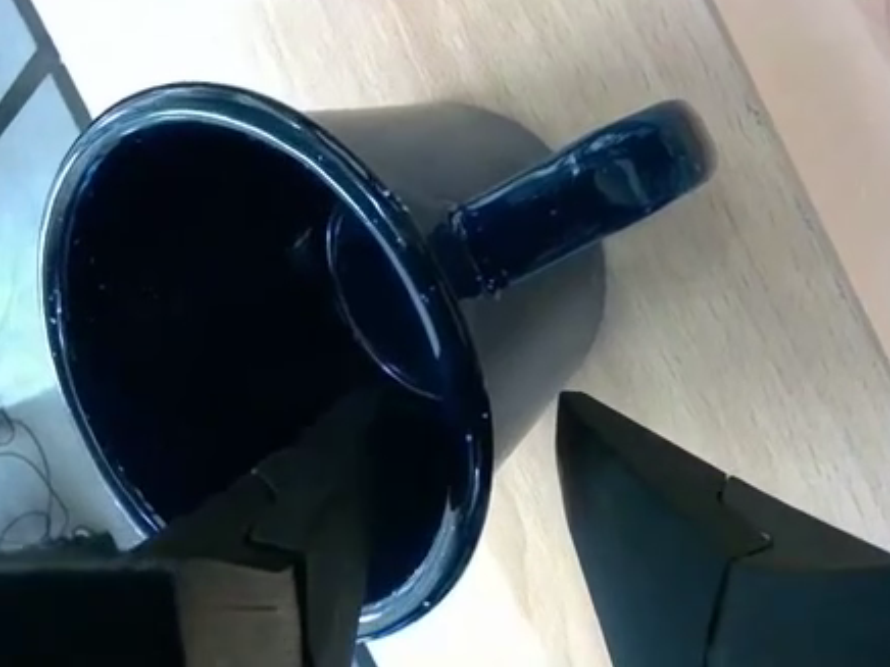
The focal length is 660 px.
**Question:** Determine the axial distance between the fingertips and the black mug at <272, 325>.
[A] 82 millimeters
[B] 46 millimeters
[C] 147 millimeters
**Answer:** [B]

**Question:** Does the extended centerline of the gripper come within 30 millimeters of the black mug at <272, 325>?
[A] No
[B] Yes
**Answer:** [A]

